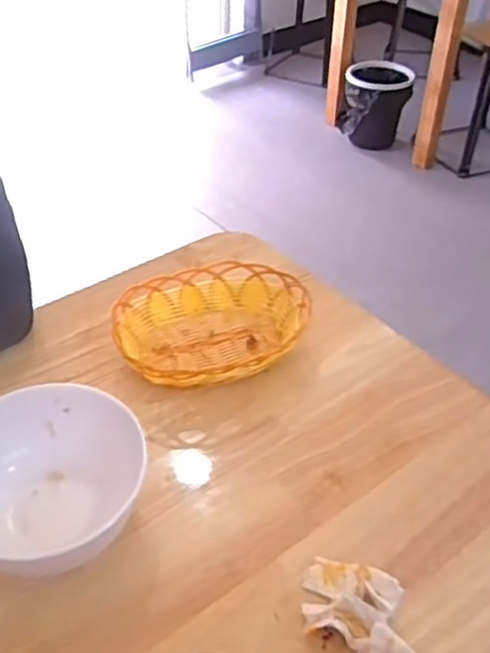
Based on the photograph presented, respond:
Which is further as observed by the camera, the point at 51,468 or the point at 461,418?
the point at 461,418

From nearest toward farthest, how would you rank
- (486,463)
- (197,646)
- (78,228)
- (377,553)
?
(197,646) → (377,553) → (486,463) → (78,228)

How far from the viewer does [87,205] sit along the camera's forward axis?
235.4 centimetres

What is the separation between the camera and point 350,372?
65.5 centimetres

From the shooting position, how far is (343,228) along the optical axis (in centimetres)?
231.4

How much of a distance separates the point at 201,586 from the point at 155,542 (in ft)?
0.168

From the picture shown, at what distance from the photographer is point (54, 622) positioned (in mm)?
462

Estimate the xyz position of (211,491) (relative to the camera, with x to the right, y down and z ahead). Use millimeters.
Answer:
(-27, 133, 545)

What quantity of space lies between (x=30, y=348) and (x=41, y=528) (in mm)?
216

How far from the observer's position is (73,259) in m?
2.086

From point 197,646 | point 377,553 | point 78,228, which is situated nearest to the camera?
point 197,646

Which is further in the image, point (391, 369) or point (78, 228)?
point (78, 228)

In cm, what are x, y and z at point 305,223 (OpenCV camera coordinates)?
(20.7, -35.3, 232.3)

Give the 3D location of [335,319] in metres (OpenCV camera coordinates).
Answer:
(0.095, -0.007, 0.715)

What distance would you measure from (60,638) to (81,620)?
1.8 cm

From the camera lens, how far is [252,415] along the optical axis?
0.611 metres

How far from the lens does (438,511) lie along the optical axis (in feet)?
1.783

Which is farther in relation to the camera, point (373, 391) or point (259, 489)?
point (373, 391)

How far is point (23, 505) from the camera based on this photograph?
1.671 feet

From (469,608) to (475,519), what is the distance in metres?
0.075

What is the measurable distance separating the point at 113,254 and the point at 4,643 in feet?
5.842

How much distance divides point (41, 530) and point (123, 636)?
0.101 meters

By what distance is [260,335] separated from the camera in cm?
66.2
